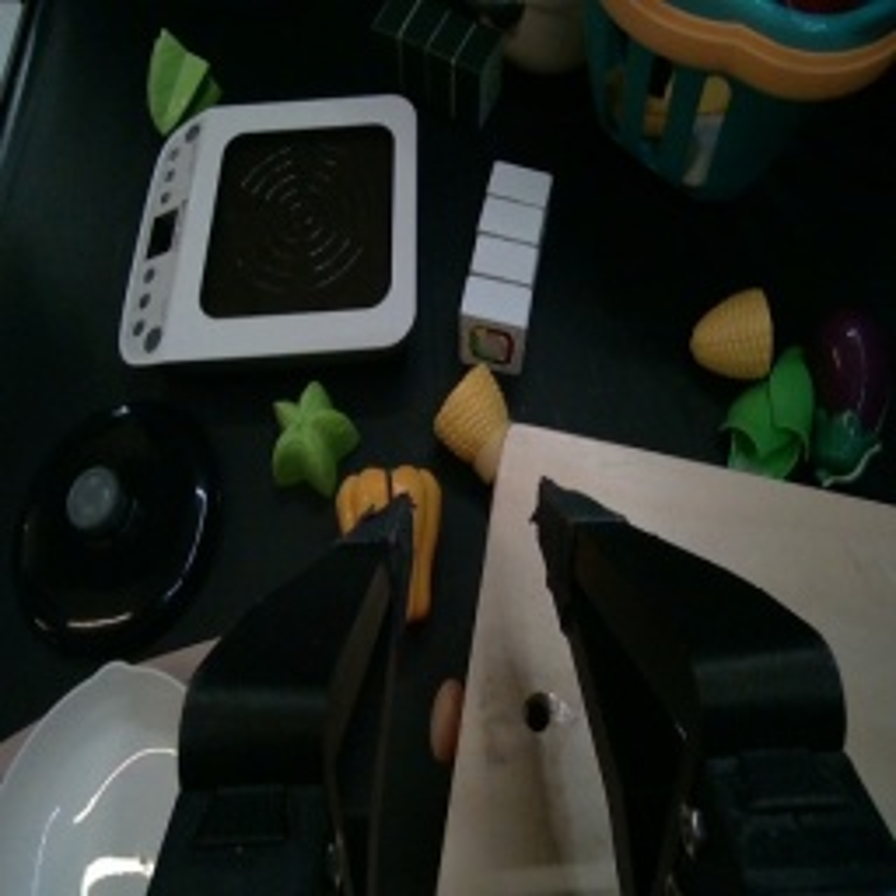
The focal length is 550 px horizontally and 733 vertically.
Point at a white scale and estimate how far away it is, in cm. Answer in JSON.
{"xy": [281, 229], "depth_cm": 33.0}
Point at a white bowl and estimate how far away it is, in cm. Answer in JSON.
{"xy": [89, 789], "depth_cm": 25.0}
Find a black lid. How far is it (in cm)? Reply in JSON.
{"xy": [106, 526], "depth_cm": 27.4}
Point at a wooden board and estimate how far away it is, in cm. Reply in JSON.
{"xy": [785, 568], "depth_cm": 16.5}
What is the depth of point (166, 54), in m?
0.397
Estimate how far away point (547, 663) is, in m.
0.160
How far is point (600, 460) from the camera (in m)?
0.180
